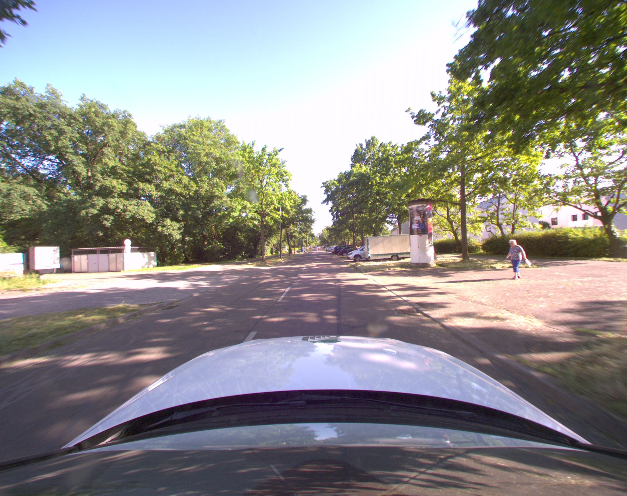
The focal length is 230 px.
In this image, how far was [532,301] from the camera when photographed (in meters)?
5.88

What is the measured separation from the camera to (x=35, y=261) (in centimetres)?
1076

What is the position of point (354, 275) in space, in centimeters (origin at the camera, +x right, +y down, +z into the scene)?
(200, 154, 1298)

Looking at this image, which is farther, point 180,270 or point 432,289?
point 180,270

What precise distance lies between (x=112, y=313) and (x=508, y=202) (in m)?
31.0

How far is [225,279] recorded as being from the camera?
13838 millimetres

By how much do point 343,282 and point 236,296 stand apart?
4.43m

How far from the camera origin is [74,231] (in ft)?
79.0

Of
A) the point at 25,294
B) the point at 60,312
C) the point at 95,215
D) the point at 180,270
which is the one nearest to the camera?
the point at 60,312

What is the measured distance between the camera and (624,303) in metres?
5.22

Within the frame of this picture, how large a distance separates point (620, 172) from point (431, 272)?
10.4 meters

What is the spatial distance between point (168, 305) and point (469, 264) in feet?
49.7

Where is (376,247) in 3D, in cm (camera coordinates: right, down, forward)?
(505, 9, 2009)

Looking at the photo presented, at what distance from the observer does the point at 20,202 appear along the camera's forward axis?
22321 mm

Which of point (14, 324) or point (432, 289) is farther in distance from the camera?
point (432, 289)

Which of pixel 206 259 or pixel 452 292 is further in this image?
pixel 206 259

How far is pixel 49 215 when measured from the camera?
77.9 ft

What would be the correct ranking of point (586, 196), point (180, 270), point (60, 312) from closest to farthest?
point (60, 312)
point (586, 196)
point (180, 270)

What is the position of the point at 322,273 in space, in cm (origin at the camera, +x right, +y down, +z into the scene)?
(27, 159, 1403)

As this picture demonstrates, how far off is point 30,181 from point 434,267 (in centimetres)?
3910

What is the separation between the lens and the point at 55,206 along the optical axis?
28.5 meters

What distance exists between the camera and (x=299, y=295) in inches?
299

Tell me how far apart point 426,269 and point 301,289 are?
804 cm
